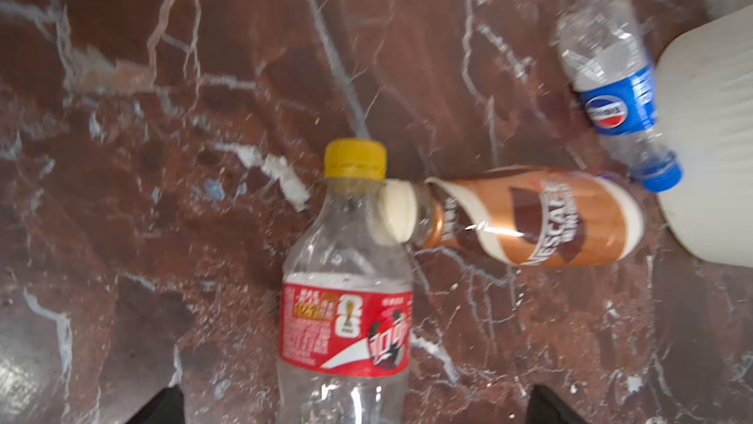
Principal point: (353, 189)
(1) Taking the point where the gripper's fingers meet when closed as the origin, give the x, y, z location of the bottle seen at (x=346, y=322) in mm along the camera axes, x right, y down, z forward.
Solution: (-2, -2, 60)
